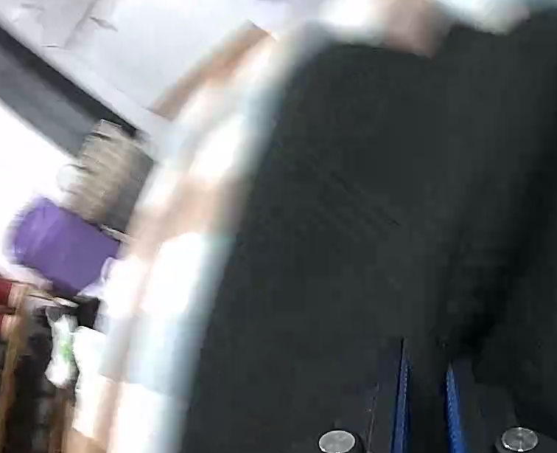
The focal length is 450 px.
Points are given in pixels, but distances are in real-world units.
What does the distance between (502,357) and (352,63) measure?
204 millimetres

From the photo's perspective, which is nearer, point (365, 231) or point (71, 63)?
point (365, 231)

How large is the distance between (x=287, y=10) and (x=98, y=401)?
2225mm

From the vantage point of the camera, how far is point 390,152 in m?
0.204

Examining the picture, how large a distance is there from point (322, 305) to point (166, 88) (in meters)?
3.270

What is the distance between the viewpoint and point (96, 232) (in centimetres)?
176.7

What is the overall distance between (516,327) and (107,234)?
1871 mm

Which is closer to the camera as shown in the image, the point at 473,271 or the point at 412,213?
the point at 473,271

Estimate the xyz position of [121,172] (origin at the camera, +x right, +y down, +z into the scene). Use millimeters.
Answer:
(-619, -206, 1674)

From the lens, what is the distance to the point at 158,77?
308.4 cm

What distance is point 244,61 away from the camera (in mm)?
614

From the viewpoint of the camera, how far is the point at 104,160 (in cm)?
163.8

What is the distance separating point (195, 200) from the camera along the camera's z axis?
451 millimetres

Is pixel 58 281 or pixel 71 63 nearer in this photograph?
pixel 58 281

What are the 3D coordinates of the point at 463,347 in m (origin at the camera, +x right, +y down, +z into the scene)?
(0.057, 0.038, 0.130)

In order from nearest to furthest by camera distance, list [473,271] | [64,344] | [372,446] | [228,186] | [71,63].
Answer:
[372,446] < [473,271] < [228,186] < [64,344] < [71,63]

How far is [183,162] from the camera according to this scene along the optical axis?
561 millimetres

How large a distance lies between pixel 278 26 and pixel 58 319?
1.802 m

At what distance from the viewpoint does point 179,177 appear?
21.22 inches

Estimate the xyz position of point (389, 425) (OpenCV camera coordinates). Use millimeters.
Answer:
(20, 39, 82)

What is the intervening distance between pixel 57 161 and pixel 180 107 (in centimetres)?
137.5

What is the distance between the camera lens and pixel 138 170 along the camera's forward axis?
5.648 feet

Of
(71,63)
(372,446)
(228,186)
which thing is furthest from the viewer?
(71,63)
